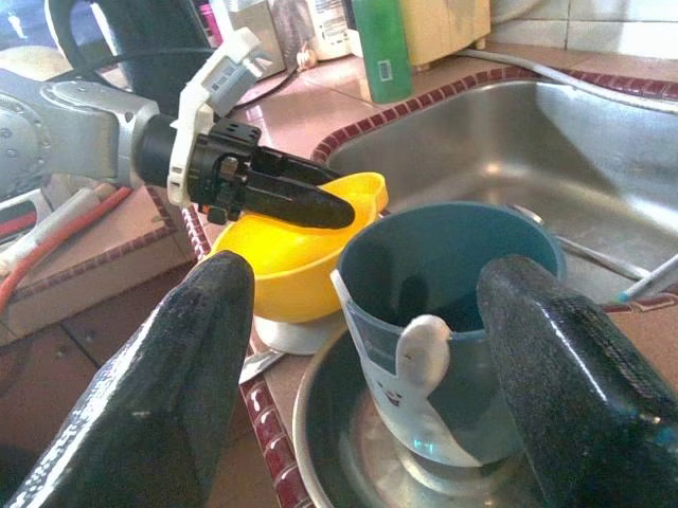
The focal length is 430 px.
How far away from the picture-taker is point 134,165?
0.886 ft

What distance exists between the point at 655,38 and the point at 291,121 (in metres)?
0.467

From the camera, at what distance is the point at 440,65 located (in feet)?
2.200

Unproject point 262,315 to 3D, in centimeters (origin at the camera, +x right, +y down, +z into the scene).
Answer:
(-4.4, 3.7, 24.3)

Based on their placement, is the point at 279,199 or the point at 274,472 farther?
the point at 279,199

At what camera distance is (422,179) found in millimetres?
625

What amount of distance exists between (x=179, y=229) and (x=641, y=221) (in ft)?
2.119

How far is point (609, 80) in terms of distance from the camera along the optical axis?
482 mm

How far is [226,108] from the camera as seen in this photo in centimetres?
26.7

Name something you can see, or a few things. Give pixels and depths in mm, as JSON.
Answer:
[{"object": "mug", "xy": [445, 279], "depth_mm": 210}]

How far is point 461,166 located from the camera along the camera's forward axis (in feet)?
2.102

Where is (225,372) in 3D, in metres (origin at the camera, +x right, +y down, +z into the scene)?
(-0.021, 0.023, 0.079)

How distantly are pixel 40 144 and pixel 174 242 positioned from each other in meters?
0.464

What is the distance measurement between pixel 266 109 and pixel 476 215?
2.015 feet

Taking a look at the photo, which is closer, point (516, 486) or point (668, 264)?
point (516, 486)

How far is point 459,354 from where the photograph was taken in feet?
0.423

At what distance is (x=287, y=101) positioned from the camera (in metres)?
0.737

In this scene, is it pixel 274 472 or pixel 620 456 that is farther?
pixel 274 472
